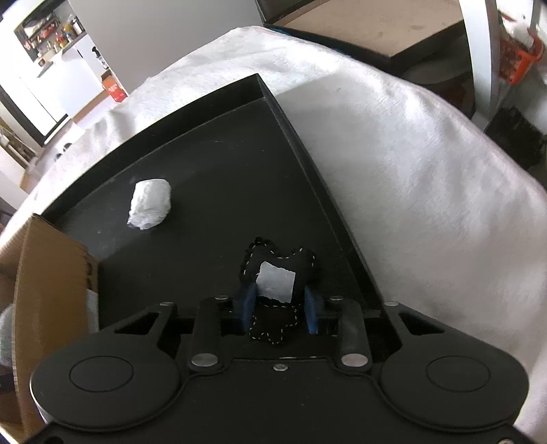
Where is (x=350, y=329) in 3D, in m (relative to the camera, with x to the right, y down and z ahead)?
(0.021, 0.032, 0.072)

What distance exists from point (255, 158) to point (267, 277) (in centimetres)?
12.4

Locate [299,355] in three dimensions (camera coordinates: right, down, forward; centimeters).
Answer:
(1.0, 6.7, 12.0)

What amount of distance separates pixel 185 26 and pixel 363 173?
4.490 ft

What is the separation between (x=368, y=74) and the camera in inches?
8.84

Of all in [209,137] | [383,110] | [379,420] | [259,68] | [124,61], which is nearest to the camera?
[379,420]

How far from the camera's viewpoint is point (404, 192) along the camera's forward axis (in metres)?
0.155

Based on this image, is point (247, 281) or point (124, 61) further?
point (124, 61)

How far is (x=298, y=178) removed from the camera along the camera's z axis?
193 millimetres

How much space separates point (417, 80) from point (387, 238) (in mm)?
240

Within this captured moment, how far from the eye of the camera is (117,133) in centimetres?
34.3

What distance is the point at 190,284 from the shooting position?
0.171m

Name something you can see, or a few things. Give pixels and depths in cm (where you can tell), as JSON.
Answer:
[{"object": "black stitched plush", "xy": [279, 269], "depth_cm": 12.4}, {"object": "white post", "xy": [479, 51]}, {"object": "brown board", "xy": [376, 20], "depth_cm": 32.0}, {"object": "white wad", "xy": [149, 204], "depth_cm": 18.9}, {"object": "black tray", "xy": [212, 178], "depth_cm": 21.6}]

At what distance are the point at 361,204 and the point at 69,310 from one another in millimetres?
235

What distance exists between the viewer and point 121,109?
0.394m

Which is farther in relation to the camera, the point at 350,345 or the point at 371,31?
the point at 371,31

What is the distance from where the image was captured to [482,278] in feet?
0.393

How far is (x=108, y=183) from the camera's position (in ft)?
0.876
